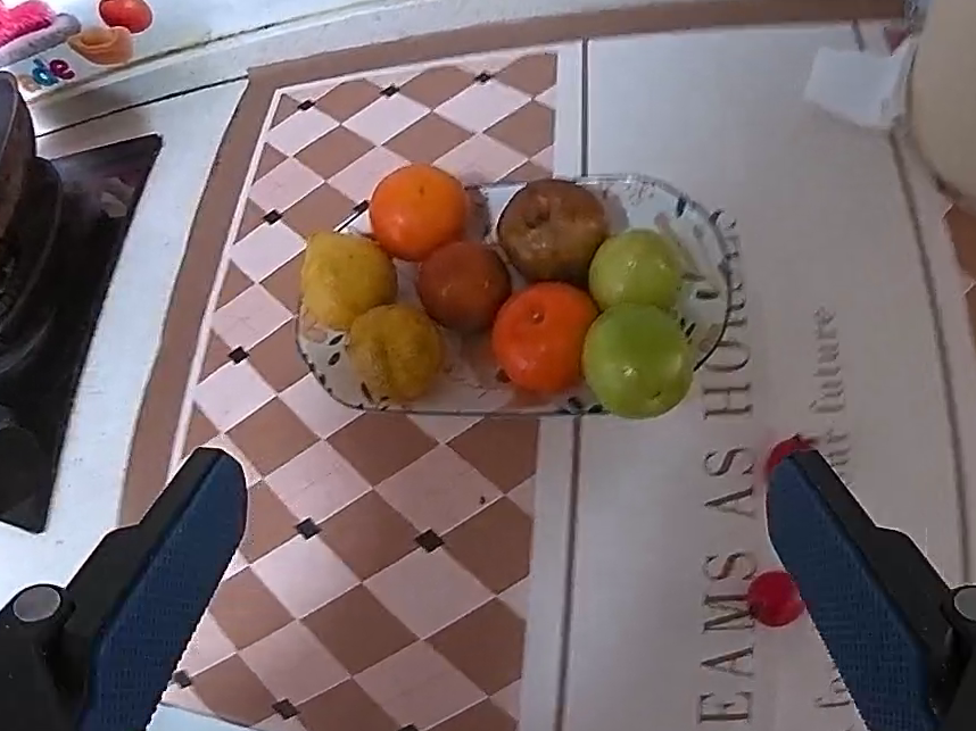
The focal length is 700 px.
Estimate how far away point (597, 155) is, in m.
0.499
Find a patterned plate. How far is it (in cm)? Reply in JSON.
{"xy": [473, 385], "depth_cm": 42.2}
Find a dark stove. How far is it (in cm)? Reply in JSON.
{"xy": [31, 385], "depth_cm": 52.9}
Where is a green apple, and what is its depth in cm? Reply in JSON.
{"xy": [637, 355], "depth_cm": 34.2}
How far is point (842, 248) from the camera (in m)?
0.416
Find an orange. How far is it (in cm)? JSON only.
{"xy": [416, 206], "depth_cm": 43.2}
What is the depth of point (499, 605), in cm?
36.3
